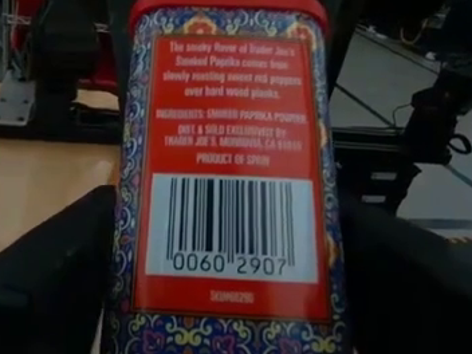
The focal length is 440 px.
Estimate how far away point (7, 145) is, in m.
0.548
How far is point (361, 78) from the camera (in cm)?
366.5
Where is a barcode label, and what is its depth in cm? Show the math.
Pixel: (231, 221)
Endpoints: (149, 224), (313, 231)
Apparent size = sqrt((313 - 149)^2 + (231 - 224)^2) = 164 px
Real size: about 3.1 cm
Distance = focal length * real size / apparent size = 440 * 3.1 / 164 = 8.3 cm
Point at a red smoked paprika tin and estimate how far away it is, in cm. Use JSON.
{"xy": [228, 298], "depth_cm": 7.6}
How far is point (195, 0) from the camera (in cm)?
9.9
